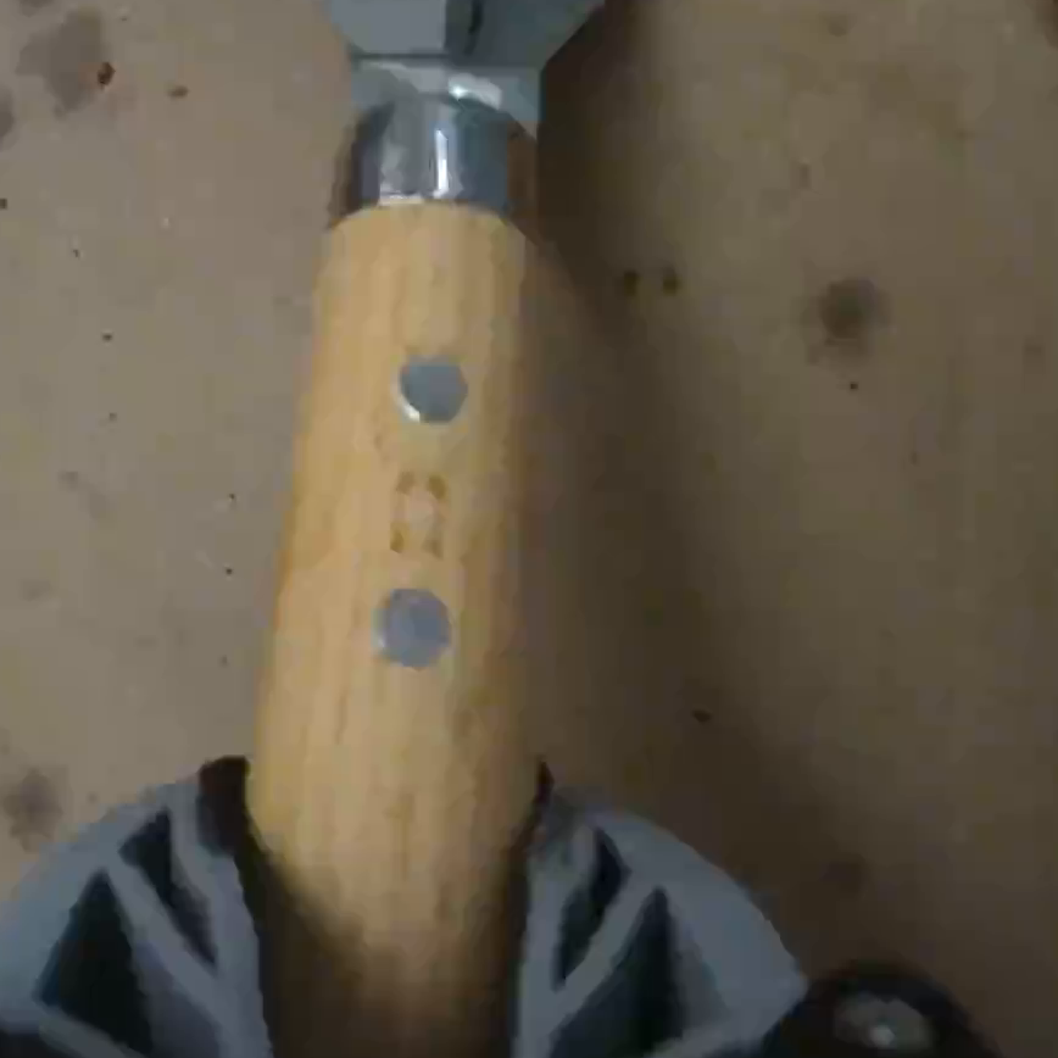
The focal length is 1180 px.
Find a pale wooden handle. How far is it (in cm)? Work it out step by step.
Pixel: (395, 778)
Endpoints: (250, 799), (532, 799)
Span in the image = 532 − 250 = 282 px
Actual span ≈ 2.2 cm
Distance from the camera = focal length × actual span / span in the image = 1180 × 2.2 / 282 = 9.2 cm
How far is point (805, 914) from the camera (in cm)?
14.7
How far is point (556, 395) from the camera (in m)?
0.16
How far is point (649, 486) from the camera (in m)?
0.16
